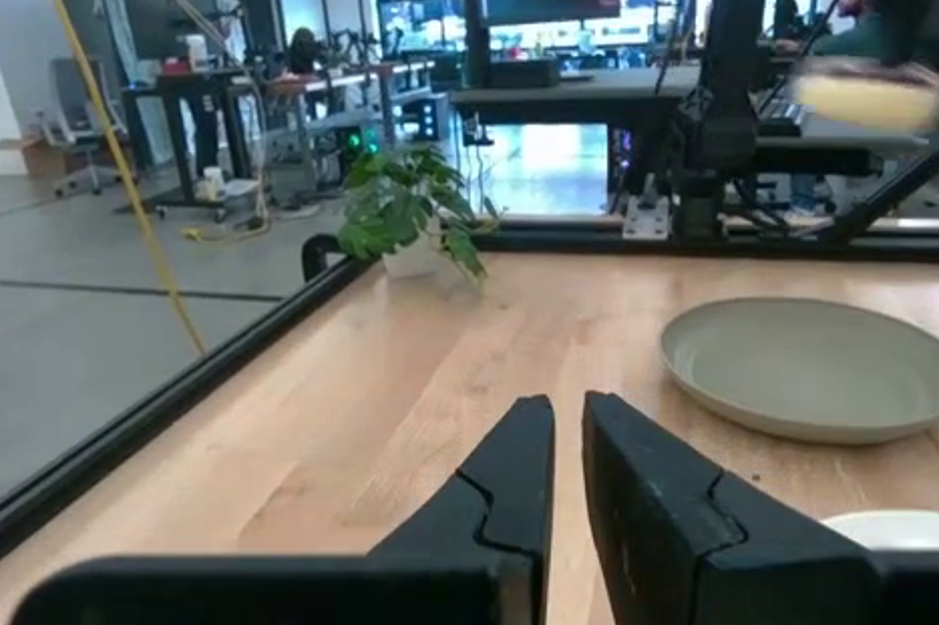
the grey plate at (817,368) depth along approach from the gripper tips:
0.315 metres
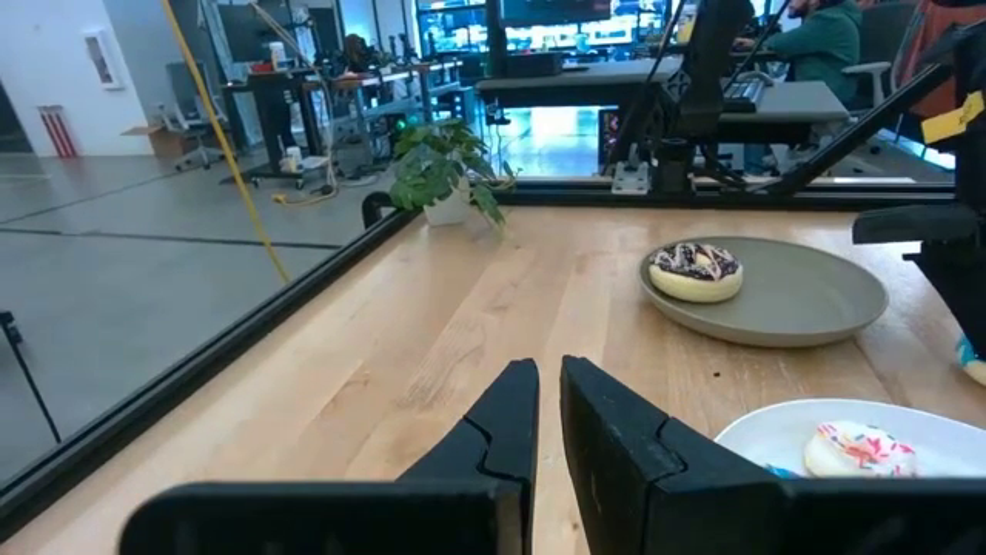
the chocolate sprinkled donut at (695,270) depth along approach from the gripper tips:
0.314 metres
